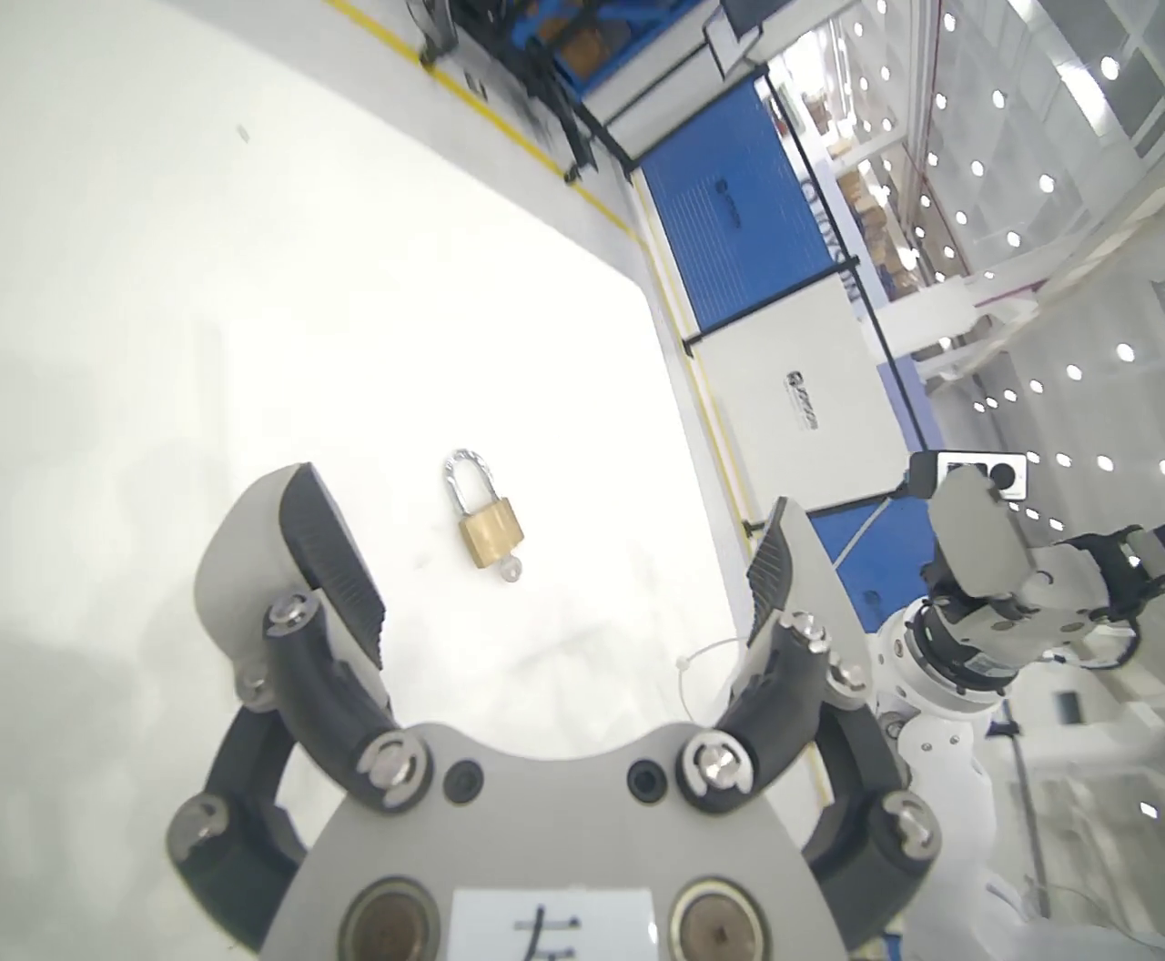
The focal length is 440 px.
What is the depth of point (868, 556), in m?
2.669
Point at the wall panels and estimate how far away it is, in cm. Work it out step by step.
Location: (729, 236)
Opposite edges: (665, 232), (794, 175)
Span in the image = √((794 - 665)² + (232 - 175)²) = 141 px
Real span ≈ 86.6 cm
Depth = focal length · real span / span in the image = 440 · 86.6 / 141 = 270.2 cm
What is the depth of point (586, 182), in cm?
246.5
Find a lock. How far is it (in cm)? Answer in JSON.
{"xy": [491, 532], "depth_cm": 29.1}
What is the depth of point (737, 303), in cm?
293.3
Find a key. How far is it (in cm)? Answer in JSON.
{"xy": [512, 568], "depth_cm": 31.0}
